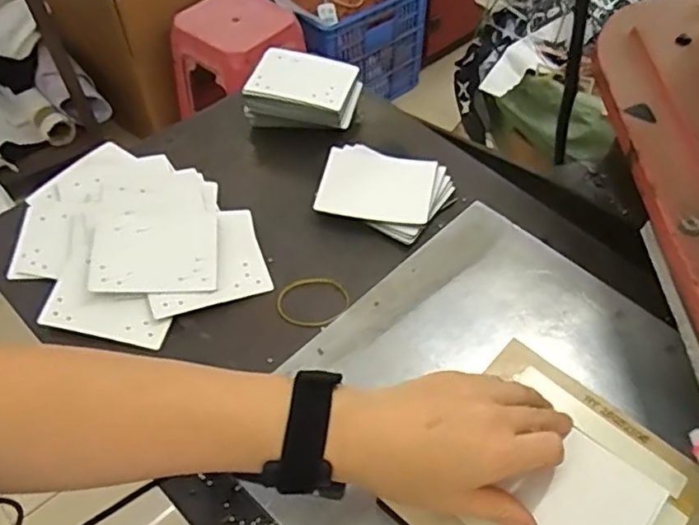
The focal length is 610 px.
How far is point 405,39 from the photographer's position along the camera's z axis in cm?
218.0

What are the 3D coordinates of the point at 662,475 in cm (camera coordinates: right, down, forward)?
(20.5, 14.0, 37.5)

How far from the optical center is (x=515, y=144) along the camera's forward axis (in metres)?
1.291

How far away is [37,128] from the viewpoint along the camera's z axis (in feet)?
5.790

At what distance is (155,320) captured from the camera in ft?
1.697

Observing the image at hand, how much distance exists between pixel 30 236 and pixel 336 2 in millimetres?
1692

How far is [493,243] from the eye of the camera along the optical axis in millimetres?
536

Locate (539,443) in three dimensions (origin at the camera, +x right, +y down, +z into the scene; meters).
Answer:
(0.110, 0.105, 0.338)

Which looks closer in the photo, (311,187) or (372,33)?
(311,187)

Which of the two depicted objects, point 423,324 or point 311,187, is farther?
point 311,187

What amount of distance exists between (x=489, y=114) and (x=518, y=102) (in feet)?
0.565

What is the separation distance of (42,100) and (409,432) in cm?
182.2

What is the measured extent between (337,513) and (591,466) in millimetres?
169

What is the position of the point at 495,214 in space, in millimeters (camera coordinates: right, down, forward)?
(138, -45, 562)

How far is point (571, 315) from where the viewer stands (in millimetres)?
488

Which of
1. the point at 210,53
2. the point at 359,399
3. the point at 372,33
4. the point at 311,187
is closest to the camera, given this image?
the point at 359,399

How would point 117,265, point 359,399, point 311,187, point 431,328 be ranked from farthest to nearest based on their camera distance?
point 311,187 > point 117,265 > point 431,328 > point 359,399

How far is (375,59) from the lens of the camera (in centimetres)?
215.3

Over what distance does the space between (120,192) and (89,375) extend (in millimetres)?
301

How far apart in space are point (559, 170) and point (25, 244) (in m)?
0.575

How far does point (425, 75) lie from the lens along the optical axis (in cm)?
240.7

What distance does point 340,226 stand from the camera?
0.582m

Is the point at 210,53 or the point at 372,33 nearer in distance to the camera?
the point at 210,53
